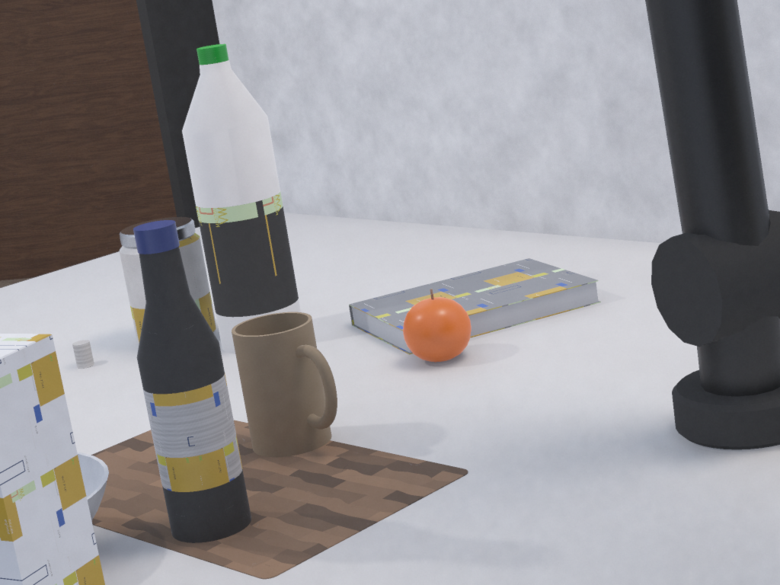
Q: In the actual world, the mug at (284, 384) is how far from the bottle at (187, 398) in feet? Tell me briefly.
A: Straight line: 0.6 ft.
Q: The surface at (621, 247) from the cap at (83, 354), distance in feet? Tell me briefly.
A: Just about 2.0 ft.
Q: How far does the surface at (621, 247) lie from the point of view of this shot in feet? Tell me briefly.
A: Roughly 5.9 ft.
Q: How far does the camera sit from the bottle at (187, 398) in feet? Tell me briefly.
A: Roughly 3.6 ft.
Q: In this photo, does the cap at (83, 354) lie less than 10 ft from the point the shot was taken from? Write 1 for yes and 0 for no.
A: 1
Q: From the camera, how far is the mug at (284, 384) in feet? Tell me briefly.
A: Its depth is about 4.1 ft.
